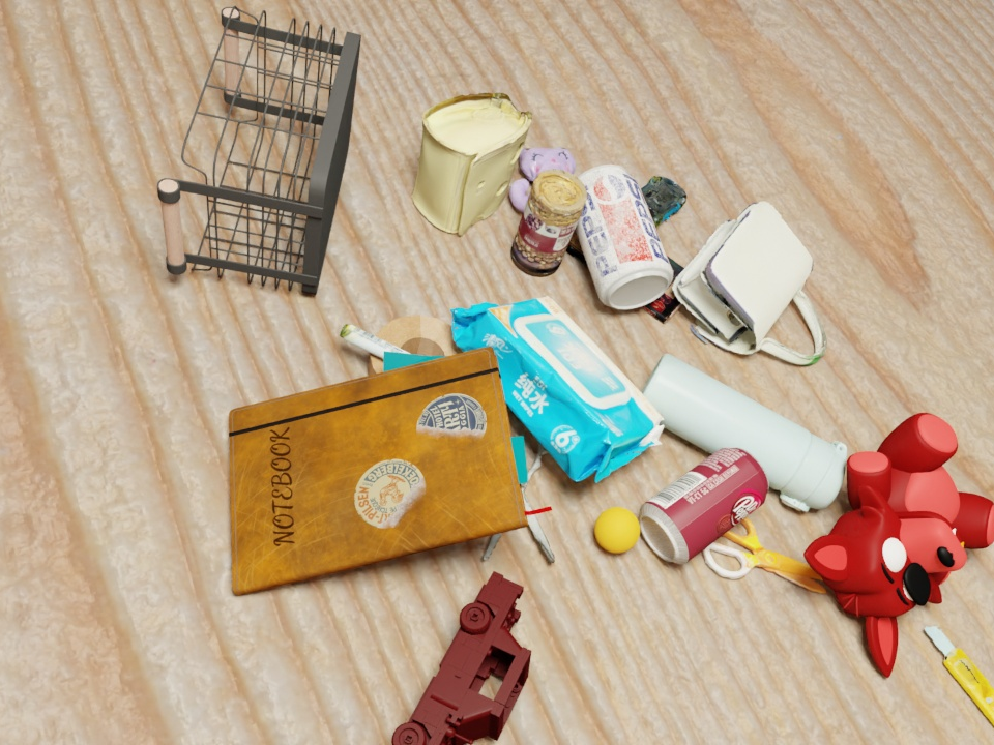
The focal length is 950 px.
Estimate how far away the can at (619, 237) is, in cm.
97.4
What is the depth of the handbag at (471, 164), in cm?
97.6
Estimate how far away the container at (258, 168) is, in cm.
88.1
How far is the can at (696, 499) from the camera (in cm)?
85.2
